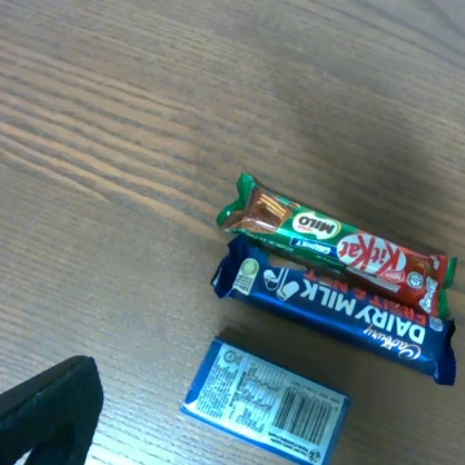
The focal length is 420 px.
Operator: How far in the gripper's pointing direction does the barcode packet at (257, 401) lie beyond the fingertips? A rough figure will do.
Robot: 76 mm
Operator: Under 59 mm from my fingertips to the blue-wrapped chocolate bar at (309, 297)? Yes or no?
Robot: No
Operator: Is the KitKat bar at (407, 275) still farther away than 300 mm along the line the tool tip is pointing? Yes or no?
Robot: No
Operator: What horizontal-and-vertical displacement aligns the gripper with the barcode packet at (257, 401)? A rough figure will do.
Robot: 15 mm to the left; 91 mm down
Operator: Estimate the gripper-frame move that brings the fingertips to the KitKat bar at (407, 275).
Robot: 67 mm to the right; 54 mm down; 131 mm forward
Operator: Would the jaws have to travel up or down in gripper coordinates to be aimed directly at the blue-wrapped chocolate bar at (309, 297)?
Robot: Down
